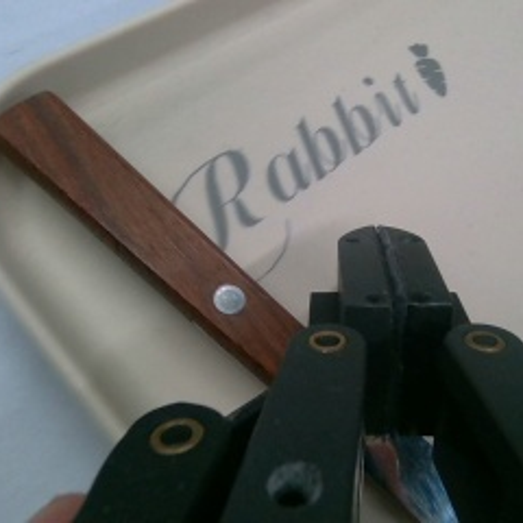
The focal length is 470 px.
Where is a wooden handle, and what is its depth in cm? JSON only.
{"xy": [42, 134], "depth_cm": 10.1}
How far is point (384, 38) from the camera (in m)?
0.145
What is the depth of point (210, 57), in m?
0.129
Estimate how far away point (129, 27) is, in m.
0.114
